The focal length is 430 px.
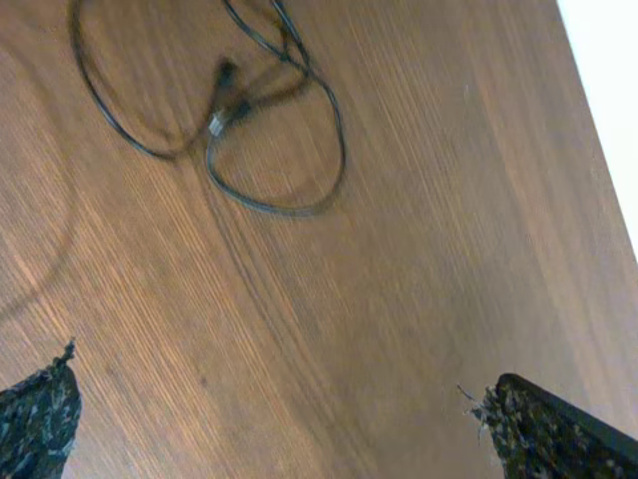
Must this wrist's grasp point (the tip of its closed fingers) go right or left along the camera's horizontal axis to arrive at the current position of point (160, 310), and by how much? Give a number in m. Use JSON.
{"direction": "left", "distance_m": 0.090}

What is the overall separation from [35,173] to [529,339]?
1.387 feet

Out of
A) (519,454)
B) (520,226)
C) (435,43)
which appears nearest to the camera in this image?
(519,454)

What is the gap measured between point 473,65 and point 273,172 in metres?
0.220

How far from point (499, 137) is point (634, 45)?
157mm

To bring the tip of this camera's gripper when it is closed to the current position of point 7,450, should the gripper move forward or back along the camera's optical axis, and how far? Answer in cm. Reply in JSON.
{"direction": "back", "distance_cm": 2.7}

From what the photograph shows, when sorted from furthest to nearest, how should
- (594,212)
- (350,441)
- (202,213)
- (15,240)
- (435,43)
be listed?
(594,212)
(435,43)
(350,441)
(202,213)
(15,240)

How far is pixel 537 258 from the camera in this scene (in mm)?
424

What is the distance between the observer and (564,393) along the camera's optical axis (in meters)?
0.441

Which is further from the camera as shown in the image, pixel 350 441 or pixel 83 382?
pixel 350 441

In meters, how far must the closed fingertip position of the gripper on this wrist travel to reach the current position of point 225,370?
0.196

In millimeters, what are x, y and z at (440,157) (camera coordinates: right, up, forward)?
(101, 68, 367)

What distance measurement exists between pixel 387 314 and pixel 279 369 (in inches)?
3.78

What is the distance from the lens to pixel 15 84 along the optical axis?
0.731 feet

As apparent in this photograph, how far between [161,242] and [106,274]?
0.036 m

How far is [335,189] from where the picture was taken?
1.043 feet

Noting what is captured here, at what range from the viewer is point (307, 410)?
0.305 meters

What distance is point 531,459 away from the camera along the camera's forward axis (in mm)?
87

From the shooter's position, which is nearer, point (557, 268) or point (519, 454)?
point (519, 454)

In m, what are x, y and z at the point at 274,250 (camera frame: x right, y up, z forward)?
(-0.031, -0.008, 0.294)

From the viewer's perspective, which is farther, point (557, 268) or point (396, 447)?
point (557, 268)

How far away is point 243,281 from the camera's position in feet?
0.930

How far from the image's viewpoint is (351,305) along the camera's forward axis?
12.71 inches

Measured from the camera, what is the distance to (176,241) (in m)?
0.263

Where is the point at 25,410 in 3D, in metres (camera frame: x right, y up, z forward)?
(-0.052, -0.030, 0.072)

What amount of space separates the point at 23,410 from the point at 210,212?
0.681ft

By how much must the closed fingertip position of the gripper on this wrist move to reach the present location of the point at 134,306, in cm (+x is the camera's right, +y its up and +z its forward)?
(-10.3, -0.6, 15.6)
